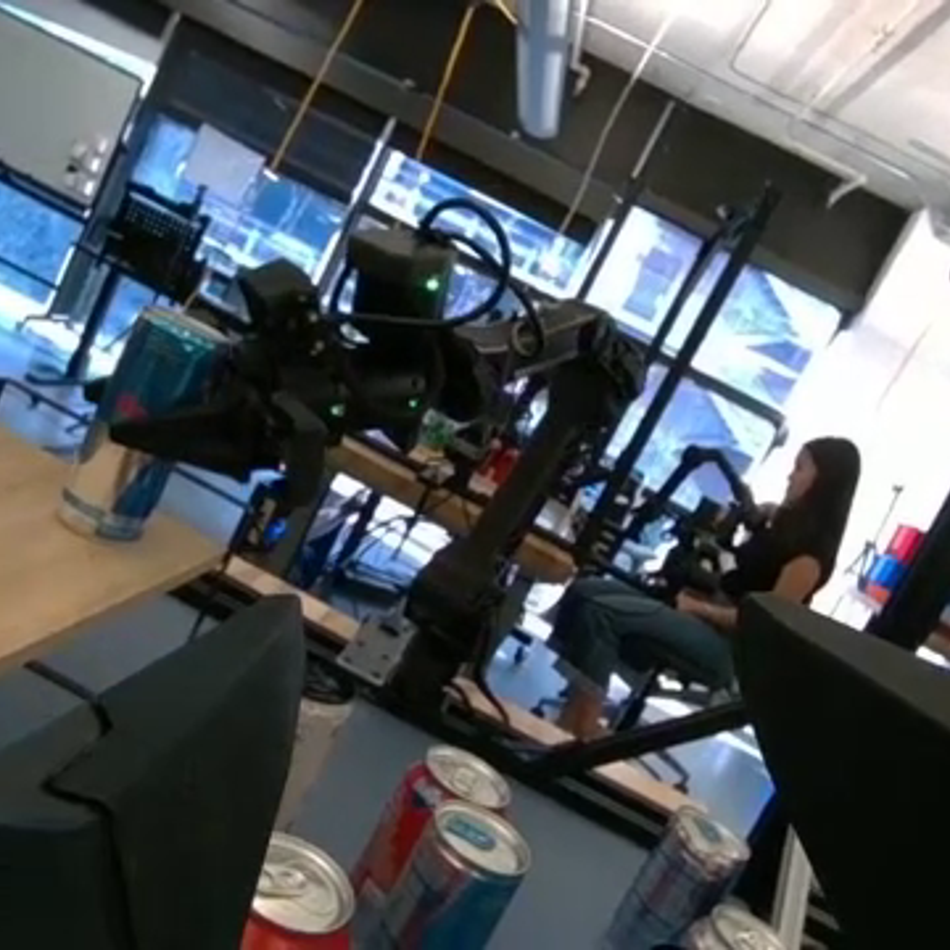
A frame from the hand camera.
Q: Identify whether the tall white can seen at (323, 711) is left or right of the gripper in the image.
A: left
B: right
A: A
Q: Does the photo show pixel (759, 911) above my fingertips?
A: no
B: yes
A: A
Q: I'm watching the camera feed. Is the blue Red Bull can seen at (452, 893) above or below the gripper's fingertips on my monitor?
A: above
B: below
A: B
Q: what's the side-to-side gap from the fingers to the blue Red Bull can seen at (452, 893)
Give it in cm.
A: Left: 0.6 centimetres.
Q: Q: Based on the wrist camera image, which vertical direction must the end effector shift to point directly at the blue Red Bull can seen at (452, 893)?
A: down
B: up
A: A
